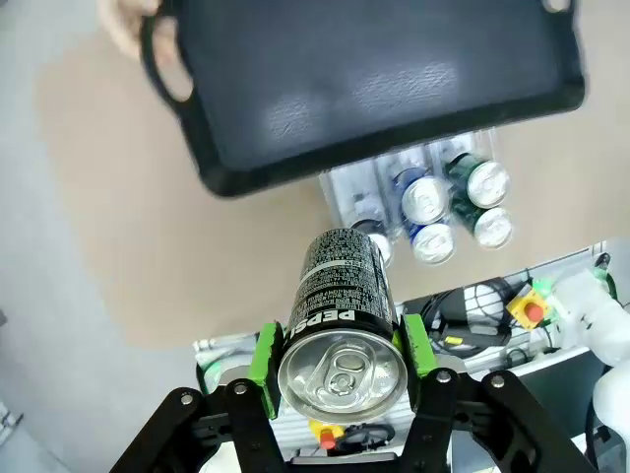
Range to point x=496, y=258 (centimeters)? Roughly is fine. 54
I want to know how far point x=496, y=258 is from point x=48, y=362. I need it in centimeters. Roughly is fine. 285
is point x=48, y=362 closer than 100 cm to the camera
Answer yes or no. No.
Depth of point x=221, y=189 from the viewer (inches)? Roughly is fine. 13
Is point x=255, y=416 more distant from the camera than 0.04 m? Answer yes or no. Yes.
